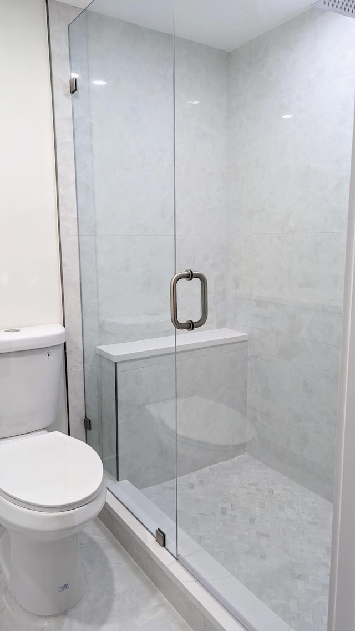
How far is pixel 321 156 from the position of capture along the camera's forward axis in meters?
1.05

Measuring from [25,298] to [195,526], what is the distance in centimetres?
117

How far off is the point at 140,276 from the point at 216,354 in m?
0.51

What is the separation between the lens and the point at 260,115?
1188 millimetres

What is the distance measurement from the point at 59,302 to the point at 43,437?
0.62 metres

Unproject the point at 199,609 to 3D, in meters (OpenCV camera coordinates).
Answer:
(0.07, 0.91, 1.42)

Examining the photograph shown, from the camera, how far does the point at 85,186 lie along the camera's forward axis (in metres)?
2.03

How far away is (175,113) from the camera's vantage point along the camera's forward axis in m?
1.44

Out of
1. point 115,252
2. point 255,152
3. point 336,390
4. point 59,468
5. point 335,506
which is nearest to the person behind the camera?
point 335,506

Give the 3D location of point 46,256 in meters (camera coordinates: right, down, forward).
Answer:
(-0.58, -0.26, 2.06)

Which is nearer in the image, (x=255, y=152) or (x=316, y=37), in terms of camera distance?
(x=316, y=37)

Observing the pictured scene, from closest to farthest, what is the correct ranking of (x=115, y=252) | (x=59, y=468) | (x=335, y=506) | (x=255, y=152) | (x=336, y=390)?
(x=335, y=506) < (x=336, y=390) < (x=255, y=152) < (x=59, y=468) < (x=115, y=252)

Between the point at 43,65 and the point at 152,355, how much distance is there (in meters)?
1.31

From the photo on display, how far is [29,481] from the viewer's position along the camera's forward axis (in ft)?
4.96

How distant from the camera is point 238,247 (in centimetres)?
131

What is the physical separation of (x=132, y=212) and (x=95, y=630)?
4.76 feet

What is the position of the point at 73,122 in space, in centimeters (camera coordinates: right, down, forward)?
(-46, -85, 204)

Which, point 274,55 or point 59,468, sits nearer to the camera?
point 274,55

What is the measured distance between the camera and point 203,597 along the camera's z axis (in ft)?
4.69

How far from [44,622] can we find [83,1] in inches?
92.9

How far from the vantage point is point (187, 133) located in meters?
1.41

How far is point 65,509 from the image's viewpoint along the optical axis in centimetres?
140

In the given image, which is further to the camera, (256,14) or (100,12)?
(100,12)
